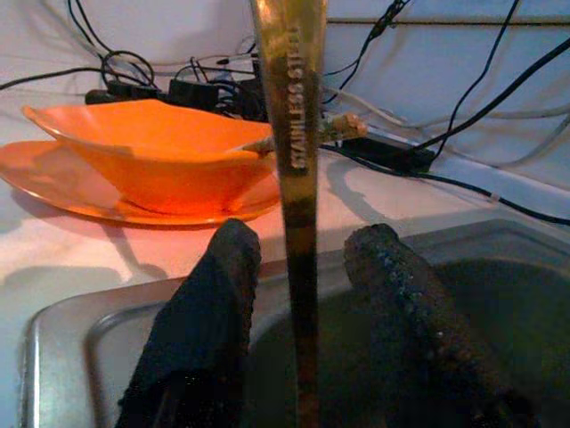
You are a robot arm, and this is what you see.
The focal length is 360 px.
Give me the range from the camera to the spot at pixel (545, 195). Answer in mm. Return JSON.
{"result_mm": 397}

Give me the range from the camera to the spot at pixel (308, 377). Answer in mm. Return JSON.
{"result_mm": 86}

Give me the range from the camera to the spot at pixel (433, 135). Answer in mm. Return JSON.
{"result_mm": 493}

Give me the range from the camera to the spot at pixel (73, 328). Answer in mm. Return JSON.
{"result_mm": 155}

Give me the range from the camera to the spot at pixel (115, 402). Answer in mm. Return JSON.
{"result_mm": 126}

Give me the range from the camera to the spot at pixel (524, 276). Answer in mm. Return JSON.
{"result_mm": 307}

